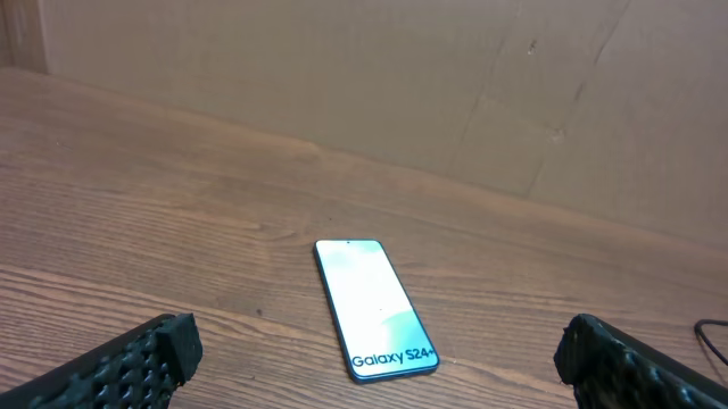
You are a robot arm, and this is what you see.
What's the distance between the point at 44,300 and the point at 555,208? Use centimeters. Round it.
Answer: approx 67 cm
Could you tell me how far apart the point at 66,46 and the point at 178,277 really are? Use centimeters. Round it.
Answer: It's about 49 cm.
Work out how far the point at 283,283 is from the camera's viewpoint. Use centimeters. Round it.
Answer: About 33 cm from the camera.
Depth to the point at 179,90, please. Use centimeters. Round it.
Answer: Its depth is about 58 cm.
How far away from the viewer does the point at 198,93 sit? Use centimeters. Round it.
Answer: Depth: 58 cm.
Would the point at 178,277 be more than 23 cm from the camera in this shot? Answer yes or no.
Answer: Yes.
